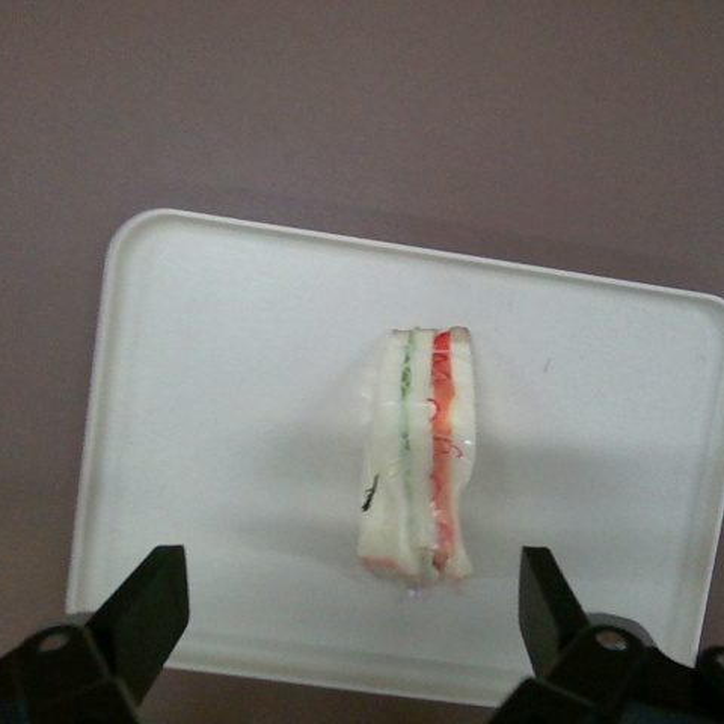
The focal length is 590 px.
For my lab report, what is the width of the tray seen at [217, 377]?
27.0 cm

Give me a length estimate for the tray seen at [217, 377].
38.8 cm

